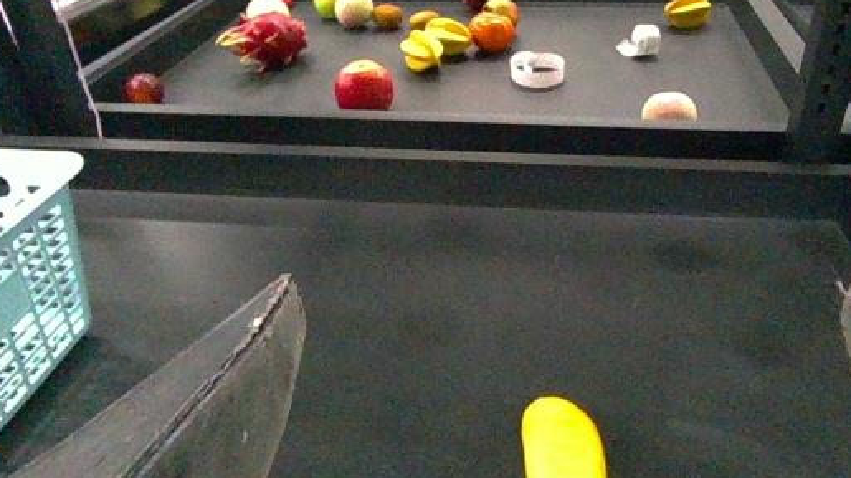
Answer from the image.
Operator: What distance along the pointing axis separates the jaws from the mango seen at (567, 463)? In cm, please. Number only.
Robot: 23
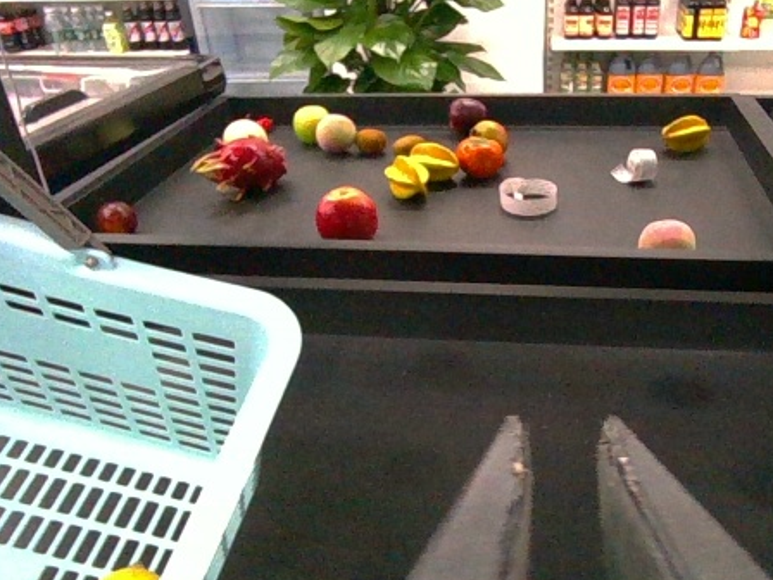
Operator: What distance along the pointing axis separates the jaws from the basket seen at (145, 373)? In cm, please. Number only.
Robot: 29
